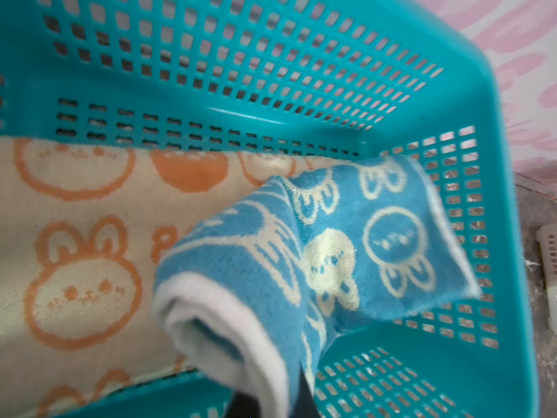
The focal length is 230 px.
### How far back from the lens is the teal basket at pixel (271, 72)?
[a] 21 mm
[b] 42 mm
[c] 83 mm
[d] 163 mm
[d] 163 mm

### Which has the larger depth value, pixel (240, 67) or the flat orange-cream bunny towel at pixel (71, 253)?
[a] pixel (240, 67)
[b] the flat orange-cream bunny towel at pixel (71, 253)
[a] pixel (240, 67)

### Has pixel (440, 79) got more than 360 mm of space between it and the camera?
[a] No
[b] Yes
[a] No

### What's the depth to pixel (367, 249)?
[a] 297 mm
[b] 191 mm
[b] 191 mm

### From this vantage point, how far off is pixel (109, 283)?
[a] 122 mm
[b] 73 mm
[a] 122 mm

